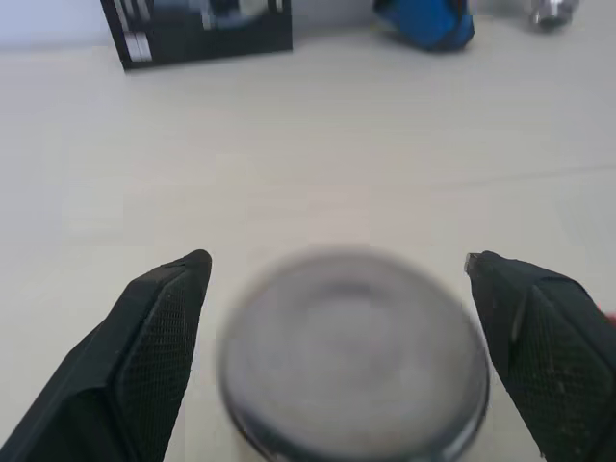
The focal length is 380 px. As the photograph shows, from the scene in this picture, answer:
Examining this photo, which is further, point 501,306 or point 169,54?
point 169,54

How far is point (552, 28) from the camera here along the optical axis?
17.83 inches

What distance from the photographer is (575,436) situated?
0.202 ft

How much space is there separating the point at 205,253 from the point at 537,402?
0.08m

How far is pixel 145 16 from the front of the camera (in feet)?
1.16

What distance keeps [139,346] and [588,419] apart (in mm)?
73

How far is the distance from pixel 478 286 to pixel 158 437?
0.254 feet

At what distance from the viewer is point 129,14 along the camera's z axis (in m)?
0.35

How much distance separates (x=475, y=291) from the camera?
0.09 m

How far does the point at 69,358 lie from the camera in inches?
2.39

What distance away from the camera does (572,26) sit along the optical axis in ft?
1.51

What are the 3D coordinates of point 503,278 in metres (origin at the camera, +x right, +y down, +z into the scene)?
(0.042, 0.010, 0.080)

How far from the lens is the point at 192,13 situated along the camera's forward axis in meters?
0.36

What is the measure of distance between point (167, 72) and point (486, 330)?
395 millimetres

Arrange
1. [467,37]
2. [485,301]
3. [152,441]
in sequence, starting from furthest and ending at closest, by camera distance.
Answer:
[467,37] > [485,301] > [152,441]

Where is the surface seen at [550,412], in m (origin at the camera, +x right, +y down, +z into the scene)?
(0.043, 0.032, 0.067)

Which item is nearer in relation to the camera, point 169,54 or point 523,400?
point 523,400
